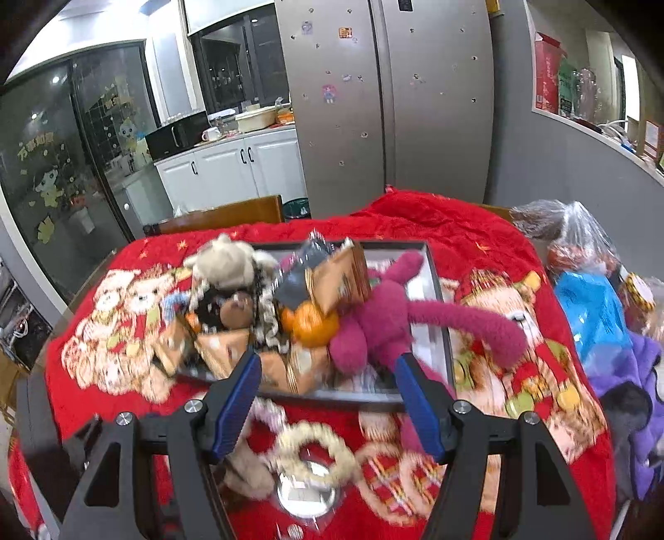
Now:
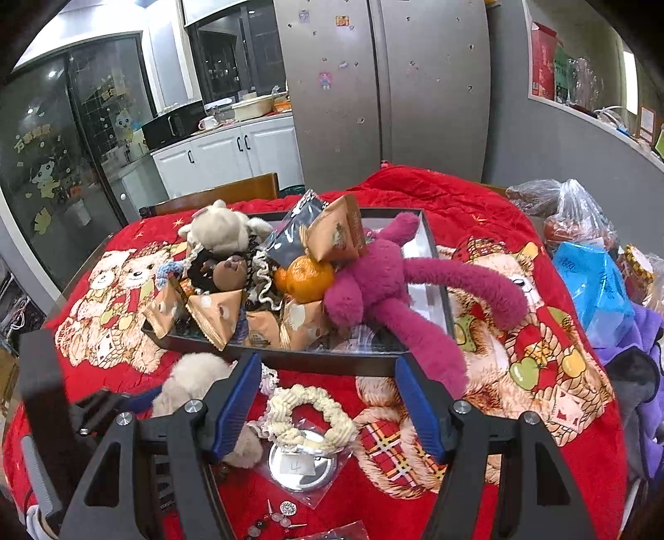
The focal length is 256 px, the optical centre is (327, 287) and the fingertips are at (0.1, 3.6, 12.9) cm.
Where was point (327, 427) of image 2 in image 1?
[331, 462]
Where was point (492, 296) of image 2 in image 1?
[492, 338]
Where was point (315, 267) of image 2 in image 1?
[321, 316]
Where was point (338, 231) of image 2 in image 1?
[343, 283]
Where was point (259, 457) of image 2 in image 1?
[271, 489]
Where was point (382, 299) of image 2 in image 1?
[385, 342]
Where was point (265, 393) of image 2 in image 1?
[274, 431]
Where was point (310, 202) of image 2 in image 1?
[315, 241]
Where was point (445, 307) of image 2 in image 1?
[445, 343]
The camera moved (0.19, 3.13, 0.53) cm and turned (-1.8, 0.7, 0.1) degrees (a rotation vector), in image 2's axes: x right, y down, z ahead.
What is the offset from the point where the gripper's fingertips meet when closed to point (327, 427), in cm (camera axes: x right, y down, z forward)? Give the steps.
Same point in image 1: (331, 462)
Lens distortion: too large to triangulate
Depth ≈ 17.8 cm
Right of the camera ≈ 0.0 cm
Down from the camera ≈ 11.0 cm
Offset = (right, down, depth) − fingertips = (0.0, 11.0, 17.8) − (0.1, 3.6, 12.9) = (-0.1, 7.4, 4.9) cm
Would closing now pinch that exact spot? no
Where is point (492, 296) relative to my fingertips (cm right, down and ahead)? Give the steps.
Same point in image 1: (492, 338)
Lens distortion: too large to triangulate
Depth ≈ 18.7 cm
Right of the camera ≈ 14.3 cm
Down from the camera ≈ 0.8 cm
Offset = (right, down, depth) − fingertips = (14.3, 0.8, 18.7) − (0.1, 3.6, 12.9) = (14.2, -2.8, 5.8) cm
Would closing now pinch that exact spot? no
